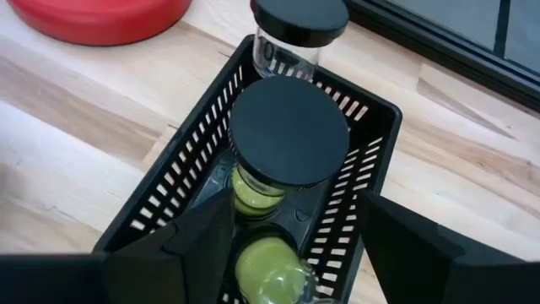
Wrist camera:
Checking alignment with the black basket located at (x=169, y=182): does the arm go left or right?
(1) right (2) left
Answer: 2
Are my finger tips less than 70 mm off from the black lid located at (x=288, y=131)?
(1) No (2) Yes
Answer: 2
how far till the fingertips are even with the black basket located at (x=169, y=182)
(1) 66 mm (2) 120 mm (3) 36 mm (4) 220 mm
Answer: 3
